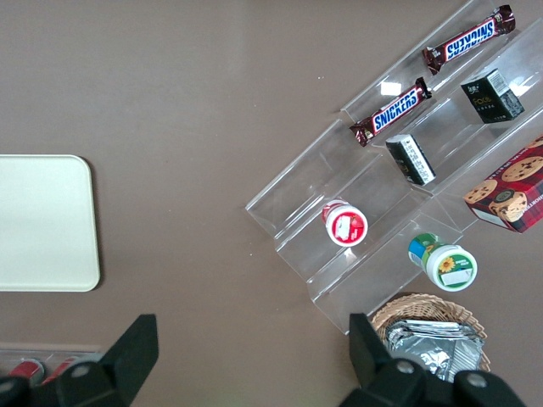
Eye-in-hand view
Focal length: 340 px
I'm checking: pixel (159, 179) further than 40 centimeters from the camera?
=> Yes
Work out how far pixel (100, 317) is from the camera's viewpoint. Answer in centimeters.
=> It's 65.8 centimeters away.
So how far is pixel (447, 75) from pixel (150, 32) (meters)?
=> It's about 0.500 meters.
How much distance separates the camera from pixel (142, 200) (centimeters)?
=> Roughly 62.1 centimeters.
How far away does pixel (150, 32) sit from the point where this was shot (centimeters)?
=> Maybe 57.3 centimeters.
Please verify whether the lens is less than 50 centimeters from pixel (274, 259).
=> No
